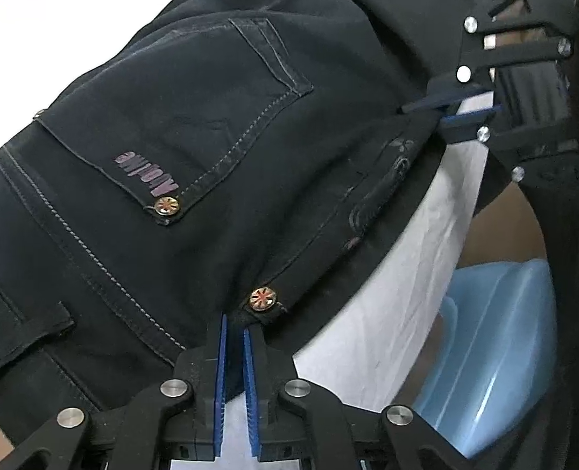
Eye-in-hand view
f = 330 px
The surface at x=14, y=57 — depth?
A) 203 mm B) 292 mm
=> B
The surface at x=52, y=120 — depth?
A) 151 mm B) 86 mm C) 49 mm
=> A
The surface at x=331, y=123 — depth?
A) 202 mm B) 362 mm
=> A
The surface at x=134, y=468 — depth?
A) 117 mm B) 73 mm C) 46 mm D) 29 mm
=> C
